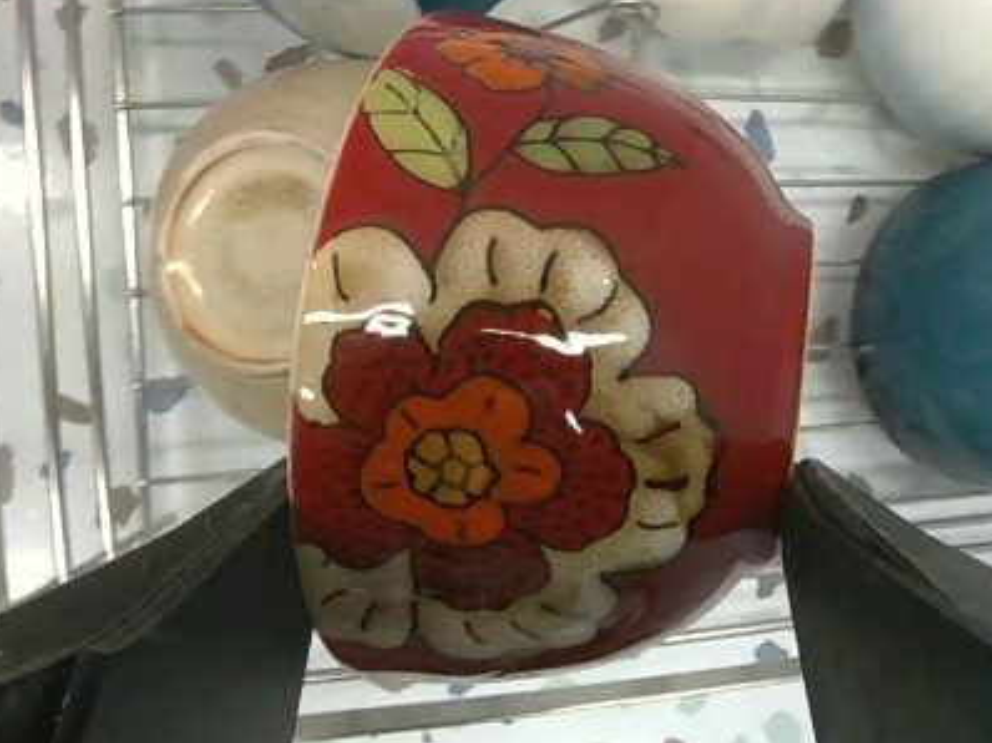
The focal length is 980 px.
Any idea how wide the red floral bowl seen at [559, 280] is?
around 6.8 centimetres
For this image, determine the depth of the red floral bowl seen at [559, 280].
around 12.4 centimetres
